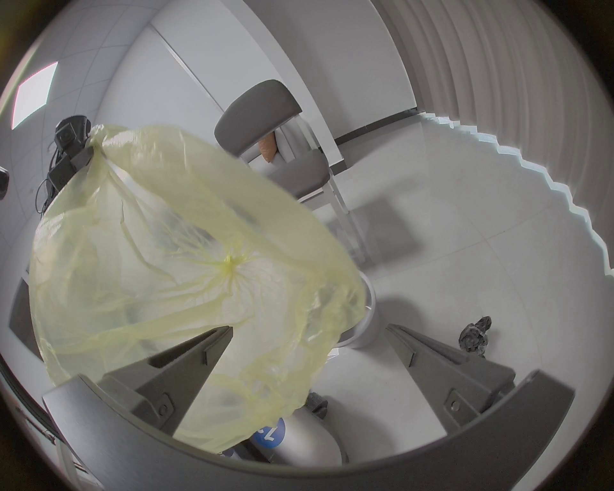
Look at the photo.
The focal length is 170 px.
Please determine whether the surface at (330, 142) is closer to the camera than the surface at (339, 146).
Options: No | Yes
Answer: Yes
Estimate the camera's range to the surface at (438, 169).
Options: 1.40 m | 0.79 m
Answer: 0.79 m
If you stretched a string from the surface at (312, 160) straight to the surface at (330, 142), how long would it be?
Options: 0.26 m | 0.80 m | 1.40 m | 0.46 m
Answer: 0.80 m
